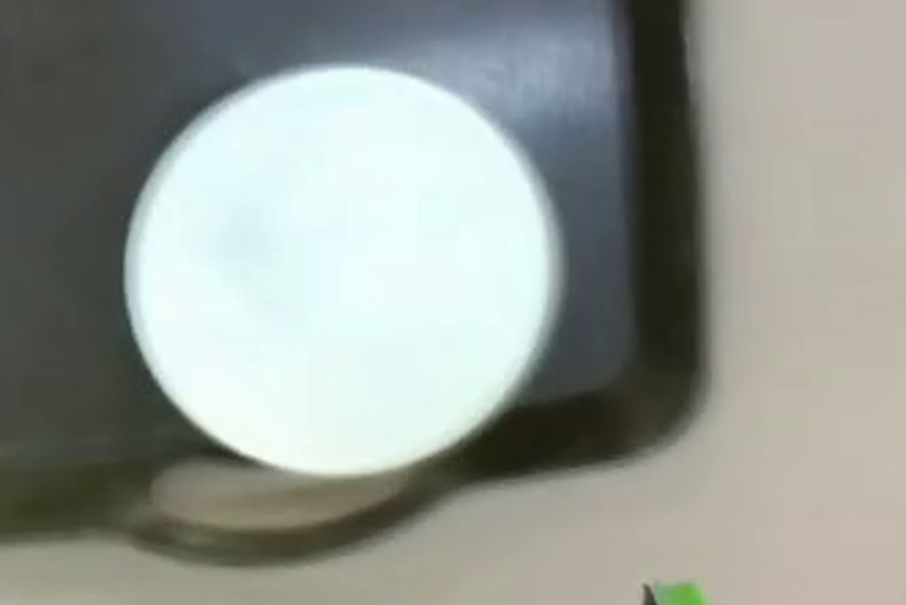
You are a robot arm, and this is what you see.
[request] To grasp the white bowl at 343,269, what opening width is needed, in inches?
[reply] Roughly 4.6 in
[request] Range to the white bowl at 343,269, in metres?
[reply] Roughly 0.259 m
